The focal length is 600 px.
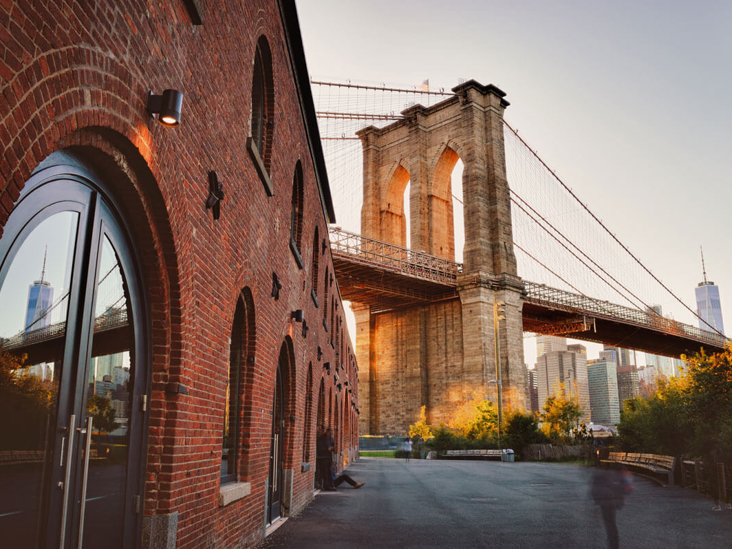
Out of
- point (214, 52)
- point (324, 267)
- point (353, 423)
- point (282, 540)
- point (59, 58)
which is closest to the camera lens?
point (59, 58)

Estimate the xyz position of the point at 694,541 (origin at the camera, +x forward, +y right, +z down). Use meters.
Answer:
(6.87, 3.73, 3.03)

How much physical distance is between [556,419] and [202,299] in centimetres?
3431

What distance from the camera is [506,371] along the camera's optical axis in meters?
38.2

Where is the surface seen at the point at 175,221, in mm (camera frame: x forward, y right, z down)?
(4003, -1272, -351)

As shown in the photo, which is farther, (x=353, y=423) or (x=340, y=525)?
(x=353, y=423)

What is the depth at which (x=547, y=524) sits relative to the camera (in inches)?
319

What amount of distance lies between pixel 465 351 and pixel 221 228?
3586cm

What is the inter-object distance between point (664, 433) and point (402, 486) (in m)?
6.50

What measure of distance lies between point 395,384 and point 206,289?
39319 mm

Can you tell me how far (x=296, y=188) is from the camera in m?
10.4

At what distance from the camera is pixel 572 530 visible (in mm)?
7671

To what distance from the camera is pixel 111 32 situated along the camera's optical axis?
9.81 ft

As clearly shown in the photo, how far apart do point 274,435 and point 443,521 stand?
269 centimetres

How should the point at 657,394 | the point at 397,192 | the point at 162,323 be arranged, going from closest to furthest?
1. the point at 162,323
2. the point at 657,394
3. the point at 397,192

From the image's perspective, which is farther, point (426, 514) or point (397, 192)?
point (397, 192)

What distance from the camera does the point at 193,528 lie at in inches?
174

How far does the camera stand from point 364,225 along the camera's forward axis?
4959 cm

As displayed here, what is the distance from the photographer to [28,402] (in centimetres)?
272

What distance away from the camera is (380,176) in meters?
51.4

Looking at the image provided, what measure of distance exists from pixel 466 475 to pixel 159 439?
629 inches

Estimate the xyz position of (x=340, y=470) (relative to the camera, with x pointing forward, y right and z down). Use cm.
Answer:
(1882, -81, 614)

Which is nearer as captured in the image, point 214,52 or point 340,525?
point 214,52
